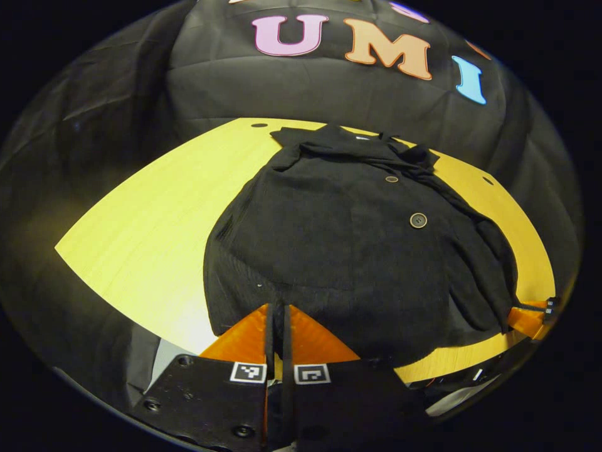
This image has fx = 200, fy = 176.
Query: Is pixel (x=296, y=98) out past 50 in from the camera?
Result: no
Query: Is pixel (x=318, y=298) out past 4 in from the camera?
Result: yes
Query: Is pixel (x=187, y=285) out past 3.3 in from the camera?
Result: yes
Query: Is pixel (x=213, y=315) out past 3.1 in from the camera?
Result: yes
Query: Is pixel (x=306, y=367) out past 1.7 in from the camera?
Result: yes
